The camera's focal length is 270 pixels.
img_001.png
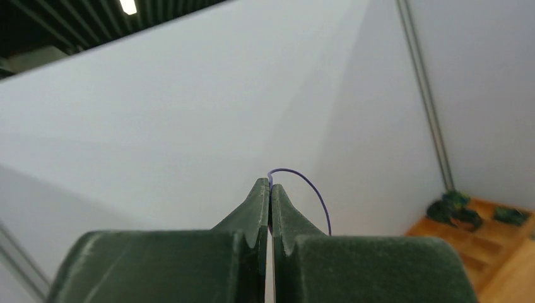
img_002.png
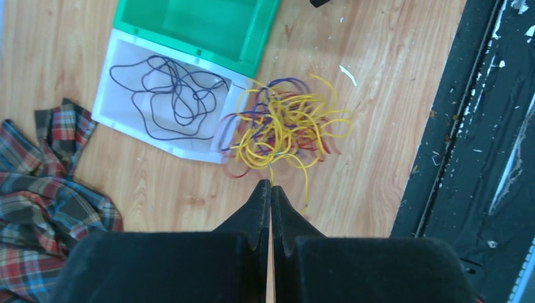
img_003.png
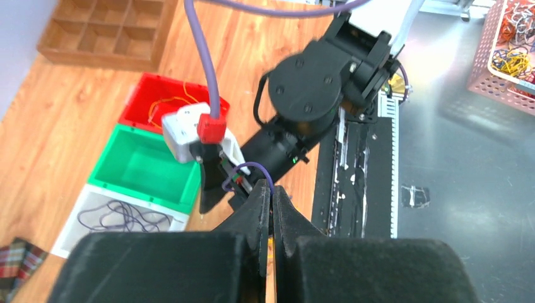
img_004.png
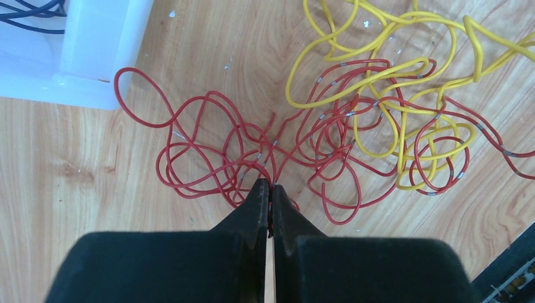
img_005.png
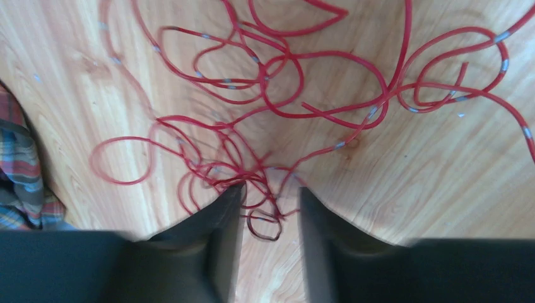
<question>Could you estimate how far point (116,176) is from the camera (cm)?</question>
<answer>25.6 cm</answer>
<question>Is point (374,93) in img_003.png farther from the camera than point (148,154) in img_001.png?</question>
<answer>No</answer>
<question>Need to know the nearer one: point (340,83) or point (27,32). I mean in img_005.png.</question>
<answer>Point (340,83)</answer>
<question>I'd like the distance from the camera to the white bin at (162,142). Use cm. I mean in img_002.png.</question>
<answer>33.8 cm</answer>
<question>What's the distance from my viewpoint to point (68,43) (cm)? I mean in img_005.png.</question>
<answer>17.5 cm</answer>
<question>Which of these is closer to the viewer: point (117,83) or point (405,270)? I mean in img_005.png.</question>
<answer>Point (405,270)</answer>
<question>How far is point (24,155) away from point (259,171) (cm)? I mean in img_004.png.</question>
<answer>18.1 cm</answer>
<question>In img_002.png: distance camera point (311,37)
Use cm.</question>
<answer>36.4 cm</answer>
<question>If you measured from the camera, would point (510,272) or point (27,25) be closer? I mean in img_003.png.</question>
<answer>Point (510,272)</answer>
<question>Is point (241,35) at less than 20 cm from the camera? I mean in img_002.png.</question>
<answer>No</answer>
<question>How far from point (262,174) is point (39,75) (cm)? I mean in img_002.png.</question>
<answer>42.3 cm</answer>
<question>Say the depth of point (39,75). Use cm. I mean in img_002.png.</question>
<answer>46.3 cm</answer>
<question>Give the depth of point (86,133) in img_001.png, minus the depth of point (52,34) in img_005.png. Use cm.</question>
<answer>41.9 cm</answer>
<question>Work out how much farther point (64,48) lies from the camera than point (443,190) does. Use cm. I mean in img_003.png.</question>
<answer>10.2 cm</answer>
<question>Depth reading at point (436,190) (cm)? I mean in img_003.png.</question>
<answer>54.9 cm</answer>
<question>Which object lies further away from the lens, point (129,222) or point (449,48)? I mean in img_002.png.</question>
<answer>Point (129,222)</answer>
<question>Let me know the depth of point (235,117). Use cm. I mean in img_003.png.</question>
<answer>60.5 cm</answer>
